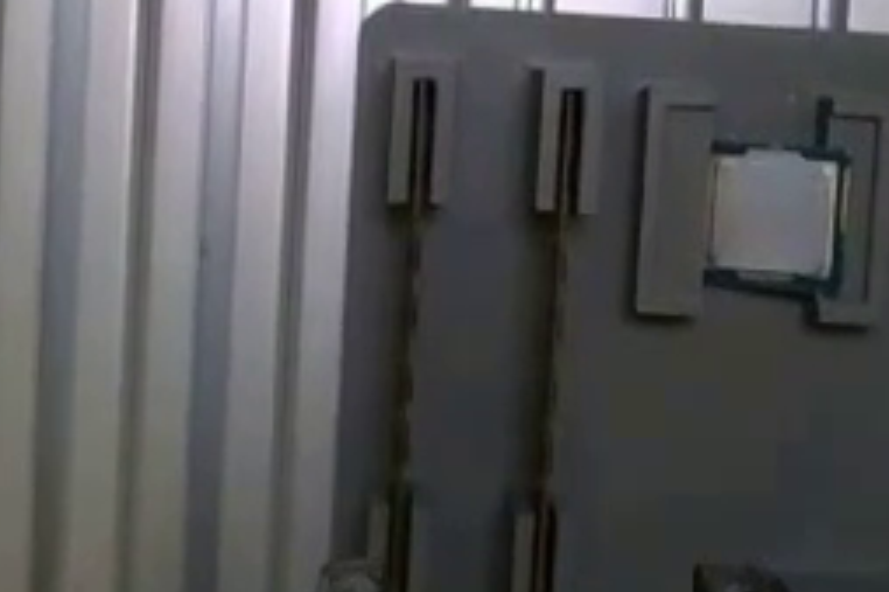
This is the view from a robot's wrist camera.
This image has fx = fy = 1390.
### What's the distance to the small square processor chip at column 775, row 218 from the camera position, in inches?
Looks like 13.8 in.

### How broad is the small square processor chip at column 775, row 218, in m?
0.032 m, roughly.

